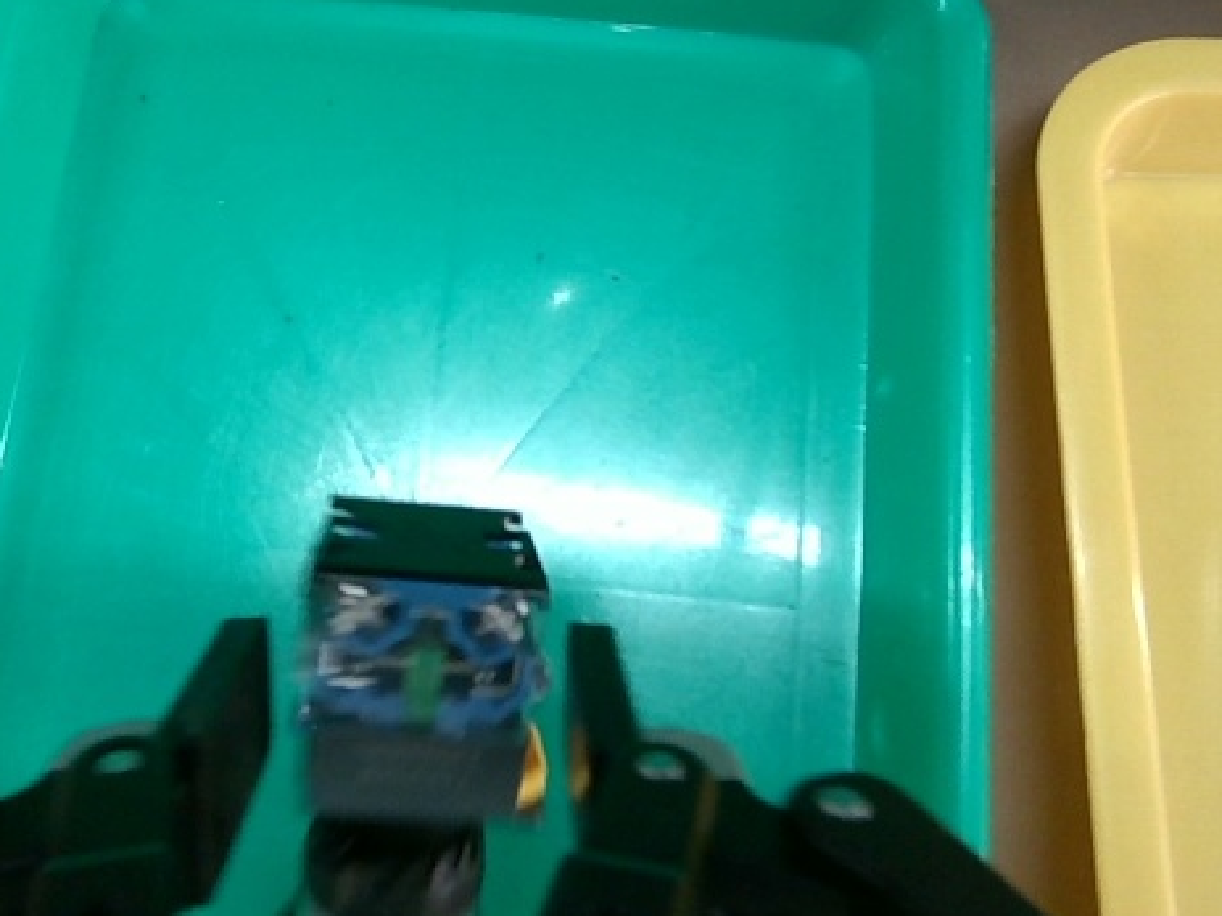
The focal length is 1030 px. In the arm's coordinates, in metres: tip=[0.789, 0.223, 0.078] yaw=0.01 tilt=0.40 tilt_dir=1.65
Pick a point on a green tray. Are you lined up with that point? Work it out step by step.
Green tray: pixel (574, 215)
Going straight down, the gripper lands at: (422, 682)
Error right in the image: about 0.032 m
Error up in the image: about 0.109 m
Image right, in the arm's axes = (cos(yaw), sin(yaw)) = (cos(0.01), sin(0.01)) = (1.000, 0.010)
Image up, in the arm's axes = (-sin(yaw), cos(yaw)) = (-0.010, 1.000)
Move = error right * image right + error up * image up = 0.032 * (1.000, 0.010) + 0.109 * (-0.010, 1.000) = (0.031, 0.109) m
New position = tip + move = (0.789, 0.223) + (0.031, 0.109) = (0.820, 0.332) m
Length of the move = sqrt(0.031^2 + 0.109^2) = 0.113 m
Lined up (within 0.02 m)? 0.113 >= 0.02, so no
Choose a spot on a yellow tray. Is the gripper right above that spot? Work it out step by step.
Yellow tray: pixel (1183, 149)
Going straight down, the gripper lands at: (422, 682)
Error right in the image: about 0.184 m
Error up in the image: about 0.118 m
Image right, in the arm's axes = (cos(yaw), sin(yaw)) = (cos(0.01), sin(0.01)) = (1.000, 0.010)
Image up, in the arm's axes = (-sin(yaw), cos(yaw)) = (-0.010, 1.000)
Move = error right * image right + error up * image up = 0.184 * (1.000, 0.010) + 0.118 * (-0.010, 1.000) = (0.183, 0.120) m
New position = tip + move = (0.789, 0.223) + (0.183, 0.120) = (0.972, 0.343) m
Length of the move = sqrt(0.183^2 + 0.120^2) = 0.219 m
Lined up (within 0.02 m)? 0.219 >= 0.02, so no
